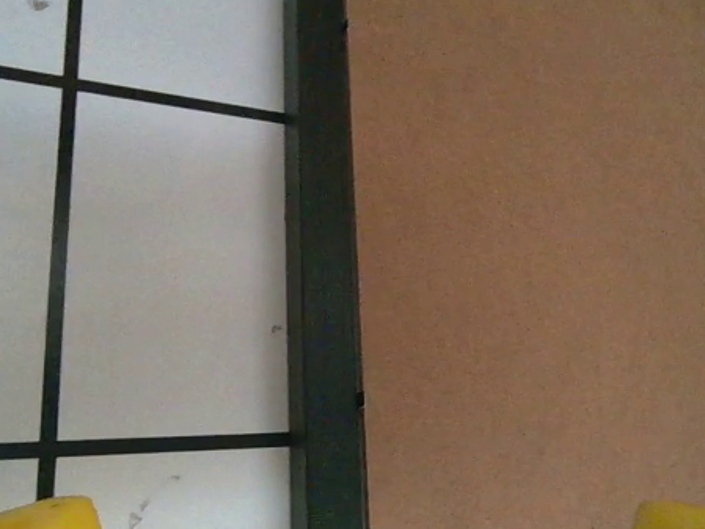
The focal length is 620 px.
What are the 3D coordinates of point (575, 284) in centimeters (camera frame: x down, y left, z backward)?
(0.8, -8.1, -22.4)

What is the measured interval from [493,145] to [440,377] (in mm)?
90

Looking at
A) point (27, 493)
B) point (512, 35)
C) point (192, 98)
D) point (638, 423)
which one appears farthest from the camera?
point (512, 35)

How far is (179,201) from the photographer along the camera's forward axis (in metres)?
0.18

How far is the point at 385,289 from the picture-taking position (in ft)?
0.63

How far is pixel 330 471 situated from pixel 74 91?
127mm

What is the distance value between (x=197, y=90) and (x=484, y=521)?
0.16 meters

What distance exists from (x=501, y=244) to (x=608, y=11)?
136 millimetres

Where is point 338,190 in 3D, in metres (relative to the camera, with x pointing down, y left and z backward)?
(-0.022, 0.004, -0.193)

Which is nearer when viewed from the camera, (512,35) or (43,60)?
(43,60)

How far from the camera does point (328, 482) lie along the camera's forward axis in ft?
0.54

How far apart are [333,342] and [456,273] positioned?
0.168 feet

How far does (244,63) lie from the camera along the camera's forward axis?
0.20m

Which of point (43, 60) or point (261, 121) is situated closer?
point (43, 60)

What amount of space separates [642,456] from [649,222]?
0.09 metres

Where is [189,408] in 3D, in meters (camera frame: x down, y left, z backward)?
(0.038, 0.043, -0.162)

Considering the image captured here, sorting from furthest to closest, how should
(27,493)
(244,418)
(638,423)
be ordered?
(638,423) > (244,418) > (27,493)

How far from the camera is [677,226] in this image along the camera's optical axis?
0.26 m

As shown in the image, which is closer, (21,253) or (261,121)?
(21,253)

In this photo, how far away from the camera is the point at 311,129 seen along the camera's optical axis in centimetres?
19.5

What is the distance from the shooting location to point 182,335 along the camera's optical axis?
0.17 m

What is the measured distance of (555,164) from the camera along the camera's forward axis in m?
0.24

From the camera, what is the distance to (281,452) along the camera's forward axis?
0.17 metres
